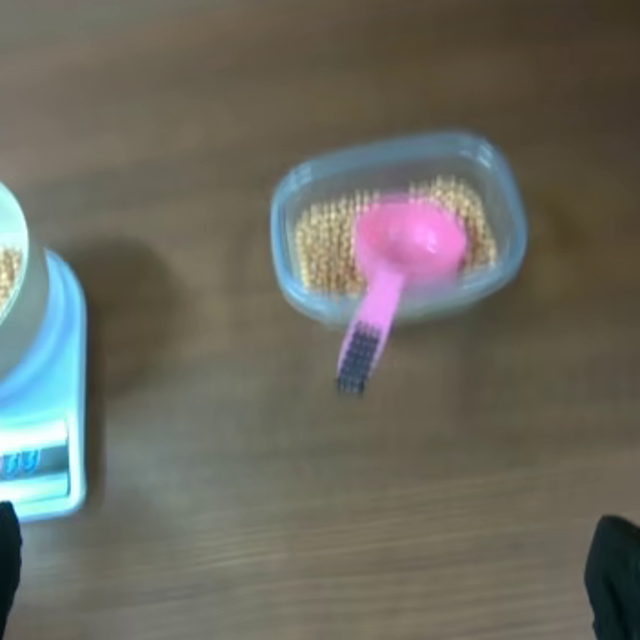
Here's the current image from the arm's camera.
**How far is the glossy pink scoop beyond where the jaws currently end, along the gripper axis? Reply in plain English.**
That'd be 33.7 cm.

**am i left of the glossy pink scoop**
yes

